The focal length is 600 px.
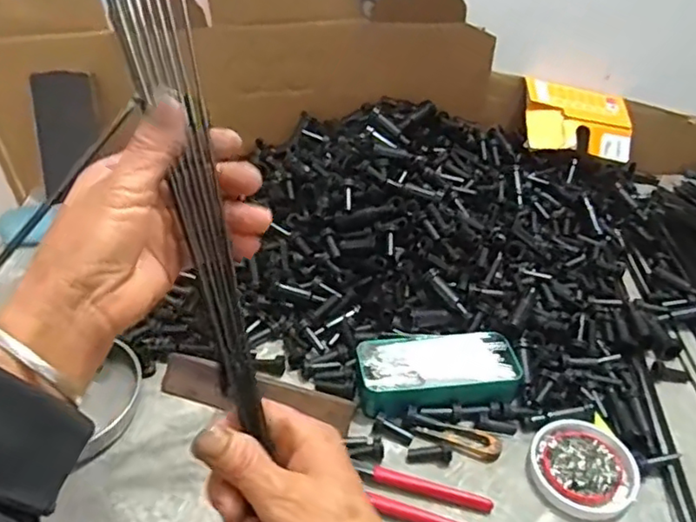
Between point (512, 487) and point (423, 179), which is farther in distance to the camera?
point (423, 179)

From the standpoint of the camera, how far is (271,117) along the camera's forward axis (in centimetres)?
88.7

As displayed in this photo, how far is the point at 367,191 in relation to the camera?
0.688 meters

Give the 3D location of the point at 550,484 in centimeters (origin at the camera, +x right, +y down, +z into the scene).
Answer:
(17.4, 19.2, 50.3)

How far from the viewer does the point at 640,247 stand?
797 mm

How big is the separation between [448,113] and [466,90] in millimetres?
42

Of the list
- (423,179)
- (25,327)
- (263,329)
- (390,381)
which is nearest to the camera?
(25,327)

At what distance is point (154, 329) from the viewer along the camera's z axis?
2.066ft

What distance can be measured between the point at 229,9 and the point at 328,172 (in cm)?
25.5

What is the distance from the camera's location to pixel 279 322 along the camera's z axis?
0.641 metres

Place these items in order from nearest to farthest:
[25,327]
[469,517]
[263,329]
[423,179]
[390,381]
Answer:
[25,327] < [469,517] < [390,381] < [263,329] < [423,179]

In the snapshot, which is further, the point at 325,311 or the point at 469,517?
the point at 325,311

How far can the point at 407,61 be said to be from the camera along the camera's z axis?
0.829 meters

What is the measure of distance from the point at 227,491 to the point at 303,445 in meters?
0.045

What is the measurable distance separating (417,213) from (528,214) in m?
0.224

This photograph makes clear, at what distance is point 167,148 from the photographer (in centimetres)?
31.4

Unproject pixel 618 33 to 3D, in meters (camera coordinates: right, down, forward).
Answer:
(0.477, -0.402, 1.046)

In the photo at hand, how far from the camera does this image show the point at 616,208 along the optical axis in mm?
863

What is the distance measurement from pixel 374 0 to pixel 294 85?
6.54 inches

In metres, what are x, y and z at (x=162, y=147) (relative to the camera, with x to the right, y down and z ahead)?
(-0.095, -0.059, 0.313)

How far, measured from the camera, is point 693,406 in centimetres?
59.7

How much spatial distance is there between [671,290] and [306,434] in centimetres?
58.4

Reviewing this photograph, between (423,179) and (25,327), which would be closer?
(25,327)
